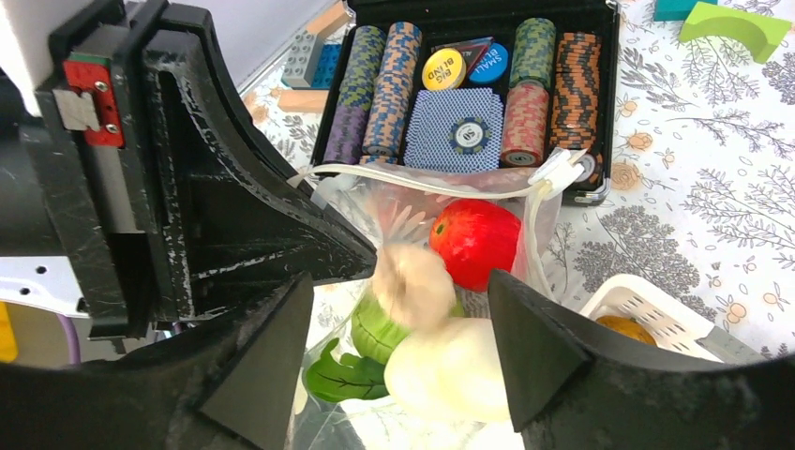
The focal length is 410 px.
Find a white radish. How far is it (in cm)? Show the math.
Position in the image: (442, 375)
Endpoints: (434, 329), (451, 420)
Size in the image = sqrt((451 - 434)**2 + (420 - 329)**2) = 93 px
True size ~ 5.0 cm
Depth = focal length * true size / size in the image = 410 * 5.0 / 93 = 22.0 cm
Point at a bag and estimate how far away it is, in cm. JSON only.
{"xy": [335, 422], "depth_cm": 39.4}
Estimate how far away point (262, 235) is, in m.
0.15
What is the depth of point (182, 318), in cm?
14.8
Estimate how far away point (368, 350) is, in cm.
32.2
